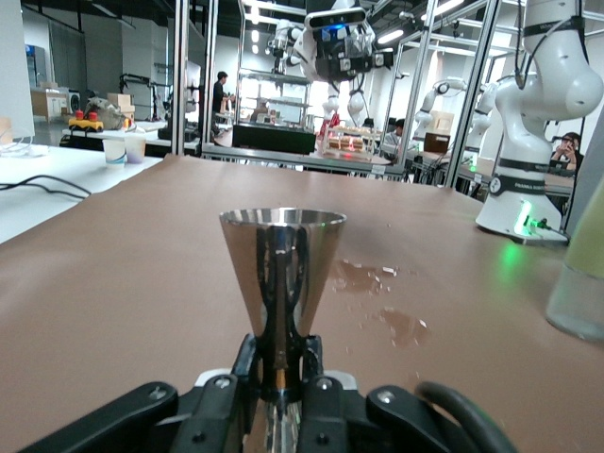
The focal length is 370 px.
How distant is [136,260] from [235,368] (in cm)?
44.3

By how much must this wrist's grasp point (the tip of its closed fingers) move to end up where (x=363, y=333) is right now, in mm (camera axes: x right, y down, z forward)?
(78, 56, 254)

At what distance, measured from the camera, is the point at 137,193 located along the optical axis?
85.9 centimetres

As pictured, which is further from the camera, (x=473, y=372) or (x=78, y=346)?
(x=473, y=372)

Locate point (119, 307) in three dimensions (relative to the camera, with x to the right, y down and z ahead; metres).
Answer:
(-0.205, 0.085, 0.402)

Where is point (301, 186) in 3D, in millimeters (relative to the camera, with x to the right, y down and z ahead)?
(-11, -146, 1209)

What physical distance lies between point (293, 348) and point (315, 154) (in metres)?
2.203

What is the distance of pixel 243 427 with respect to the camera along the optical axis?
0.417ft

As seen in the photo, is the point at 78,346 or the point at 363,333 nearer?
the point at 78,346

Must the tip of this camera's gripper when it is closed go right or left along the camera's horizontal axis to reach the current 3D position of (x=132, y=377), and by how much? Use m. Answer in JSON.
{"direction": "left", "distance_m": 0.135}

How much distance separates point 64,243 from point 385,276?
0.493 meters

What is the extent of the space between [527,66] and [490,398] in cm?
78.7

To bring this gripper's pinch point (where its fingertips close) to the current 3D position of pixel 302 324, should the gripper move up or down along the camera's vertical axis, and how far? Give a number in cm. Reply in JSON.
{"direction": "up", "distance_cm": 2.9}

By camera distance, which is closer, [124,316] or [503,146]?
[124,316]

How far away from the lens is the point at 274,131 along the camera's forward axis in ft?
6.856

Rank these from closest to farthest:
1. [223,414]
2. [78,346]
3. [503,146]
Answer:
1. [223,414]
2. [78,346]
3. [503,146]

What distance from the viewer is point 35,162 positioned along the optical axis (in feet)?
3.481

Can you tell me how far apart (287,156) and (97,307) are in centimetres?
177.1

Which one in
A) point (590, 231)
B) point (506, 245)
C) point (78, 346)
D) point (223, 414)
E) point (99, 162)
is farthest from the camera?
point (99, 162)

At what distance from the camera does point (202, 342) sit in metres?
0.365

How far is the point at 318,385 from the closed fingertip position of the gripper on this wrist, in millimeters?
50

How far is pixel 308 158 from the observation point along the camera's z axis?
2105 millimetres

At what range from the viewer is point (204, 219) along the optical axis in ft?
2.440

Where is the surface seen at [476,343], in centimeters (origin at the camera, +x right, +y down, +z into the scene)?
(20.1, 13.2, 42.7)

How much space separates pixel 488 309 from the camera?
0.518 metres

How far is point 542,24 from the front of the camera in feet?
2.386

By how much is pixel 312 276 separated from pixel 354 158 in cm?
228.1
